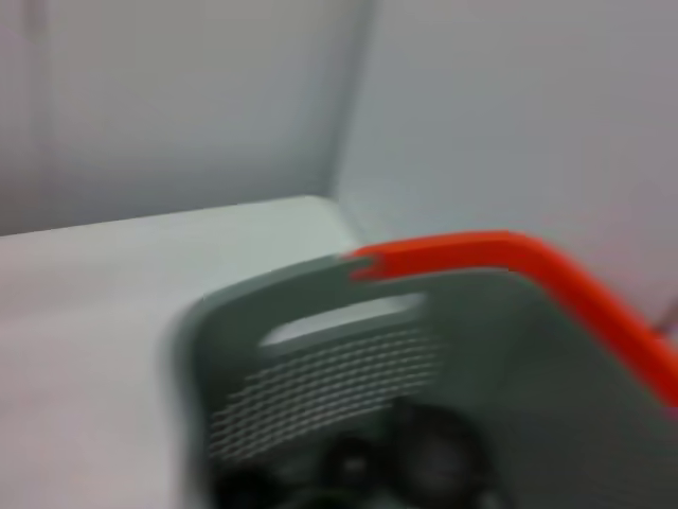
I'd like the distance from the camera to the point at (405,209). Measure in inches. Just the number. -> 25.1
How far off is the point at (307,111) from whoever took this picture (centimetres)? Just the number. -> 71.1
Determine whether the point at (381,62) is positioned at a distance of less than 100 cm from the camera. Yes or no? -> yes
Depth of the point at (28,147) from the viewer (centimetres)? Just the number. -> 63.1
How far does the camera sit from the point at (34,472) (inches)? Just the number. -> 17.5
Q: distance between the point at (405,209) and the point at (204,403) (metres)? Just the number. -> 0.326
